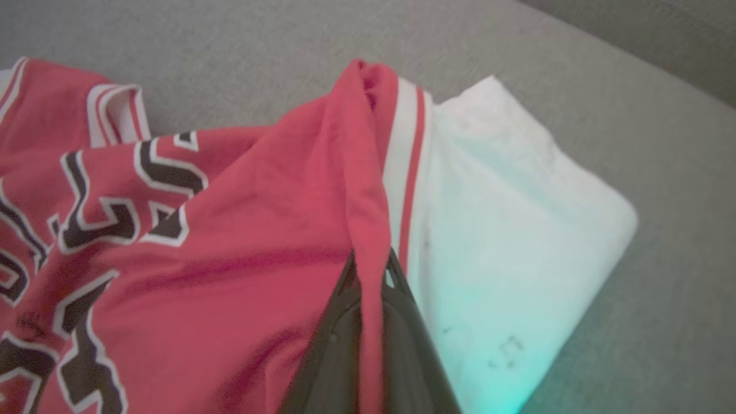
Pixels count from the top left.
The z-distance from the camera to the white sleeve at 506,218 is 0.121 m.
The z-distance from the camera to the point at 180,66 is 0.165 m.
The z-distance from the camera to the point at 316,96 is 0.155 m.
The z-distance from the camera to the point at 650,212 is 0.134 m.
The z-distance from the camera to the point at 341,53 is 0.168 m.
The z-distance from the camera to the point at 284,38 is 0.173 m.
